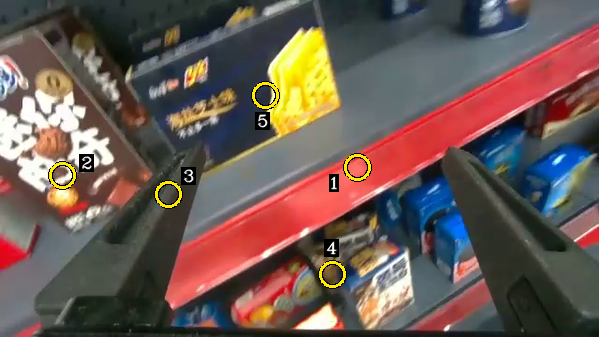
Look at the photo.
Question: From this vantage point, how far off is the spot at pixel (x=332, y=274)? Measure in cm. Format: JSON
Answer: {"result_cm": 54.3}

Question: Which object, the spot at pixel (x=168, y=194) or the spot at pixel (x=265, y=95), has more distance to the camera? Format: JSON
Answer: {"result": "spot at pixel (x=265, y=95)"}

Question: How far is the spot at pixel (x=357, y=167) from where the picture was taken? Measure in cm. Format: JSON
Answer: {"result_cm": 25.2}

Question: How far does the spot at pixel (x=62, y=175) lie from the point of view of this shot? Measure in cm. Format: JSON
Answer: {"result_cm": 23.8}

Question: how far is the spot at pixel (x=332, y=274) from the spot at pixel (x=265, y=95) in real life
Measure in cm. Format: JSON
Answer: {"result_cm": 38.8}

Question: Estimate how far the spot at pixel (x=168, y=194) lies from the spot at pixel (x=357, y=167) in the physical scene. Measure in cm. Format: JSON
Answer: {"result_cm": 18.1}

